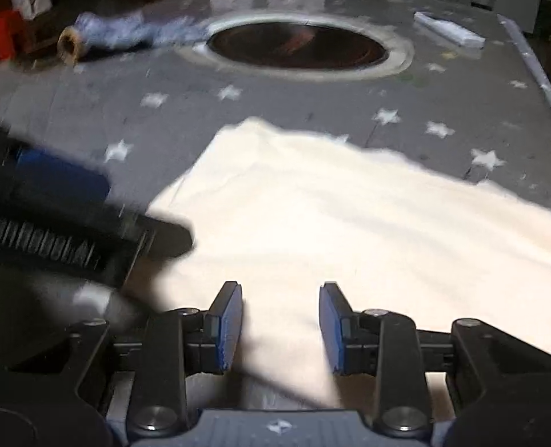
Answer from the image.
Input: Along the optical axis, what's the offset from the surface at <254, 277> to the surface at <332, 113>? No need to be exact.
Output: It's 17 cm farther away.
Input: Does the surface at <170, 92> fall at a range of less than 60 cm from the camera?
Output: Yes
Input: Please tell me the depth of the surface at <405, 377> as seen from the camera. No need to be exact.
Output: Its depth is about 7 cm.
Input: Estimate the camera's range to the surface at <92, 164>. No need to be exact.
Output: 28 cm from the camera.
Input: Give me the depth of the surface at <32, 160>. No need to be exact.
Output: Somewhere near 18 cm.
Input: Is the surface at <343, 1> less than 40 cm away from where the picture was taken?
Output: No
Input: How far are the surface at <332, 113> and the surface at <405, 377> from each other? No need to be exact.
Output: It comes to 30 cm.
